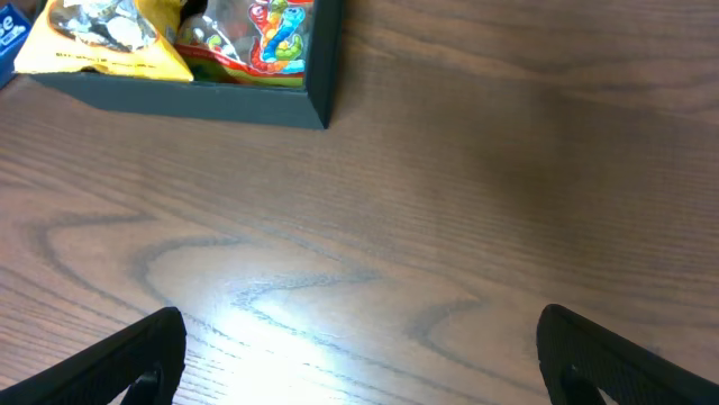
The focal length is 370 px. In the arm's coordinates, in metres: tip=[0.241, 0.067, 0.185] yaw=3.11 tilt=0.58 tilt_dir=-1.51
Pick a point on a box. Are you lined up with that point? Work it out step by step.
Box: pixel (275, 106)
Going straight down, the gripper lands at: (371, 283)
Error right in the picture: about -0.067 m
Error up in the picture: about 0.124 m
Picture right, in the arm's axes = (cos(yaw), sin(yaw)) = (cos(3.11), sin(3.11)) = (-1.000, 0.032)
Picture up, in the arm's axes = (-sin(yaw), cos(yaw)) = (-0.032, -1.000)
Move = error right * picture right + error up * picture up = -0.067 * (-1.000, 0.032) + 0.124 * (-0.032, -1.000) = (0.063, -0.126) m
Target = tip + move = (0.241, 0.067) + (0.063, -0.126) = (0.304, -0.059) m
Length of the move = sqrt(0.063^2 + (-0.126)^2) = 0.141 m
Lined up (within 0.02 m)? 0.141 >= 0.02, so no
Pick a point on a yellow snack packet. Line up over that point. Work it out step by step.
Yellow snack packet: pixel (108, 35)
Going straight down, the gripper lands at: (371, 283)
Error right in the picture: about -0.175 m
Error up in the picture: about 0.164 m
Picture right, in the arm's axes = (cos(yaw), sin(yaw)) = (cos(3.11), sin(3.11)) = (-1.000, 0.032)
Picture up, in the arm's axes = (-sin(yaw), cos(yaw)) = (-0.032, -1.000)
Move = error right * picture right + error up * picture up = -0.175 * (-1.000, 0.032) + 0.164 * (-0.032, -1.000) = (0.170, -0.170) m
Target = tip + move = (0.241, 0.067) + (0.170, -0.170) = (0.411, -0.103) m
Length of the move = sqrt(0.170^2 + (-0.170)^2) = 0.240 m
Already lined up (within 0.02 m)? 0.240 >= 0.02, so no
